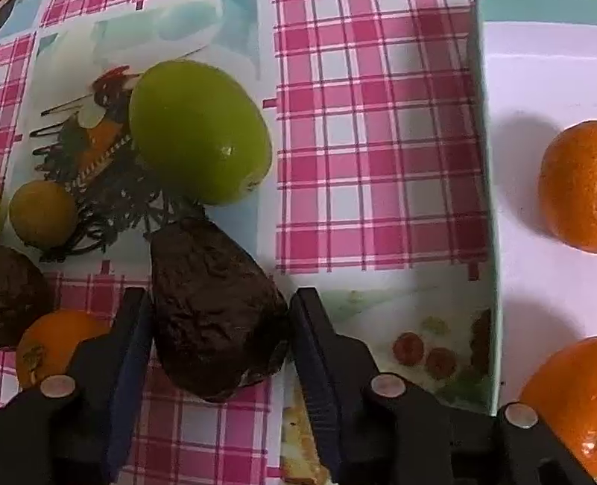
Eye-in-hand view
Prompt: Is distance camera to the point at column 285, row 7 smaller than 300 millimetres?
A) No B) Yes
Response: B)

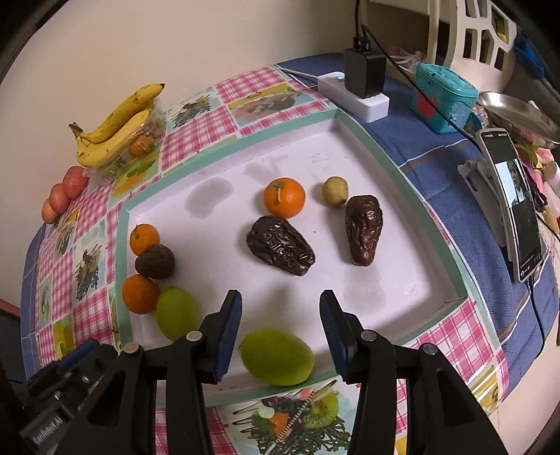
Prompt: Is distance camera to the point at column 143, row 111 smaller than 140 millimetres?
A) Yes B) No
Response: B)

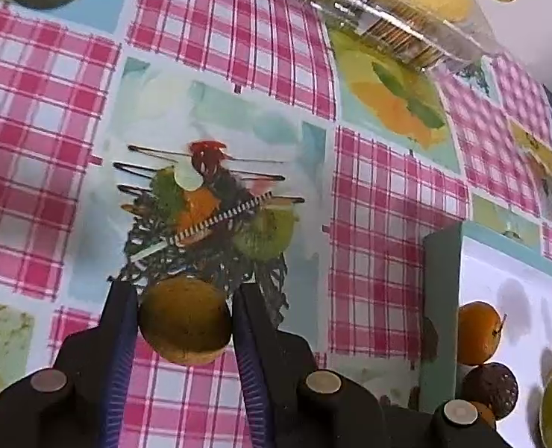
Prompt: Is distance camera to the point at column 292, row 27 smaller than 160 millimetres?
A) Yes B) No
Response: B)

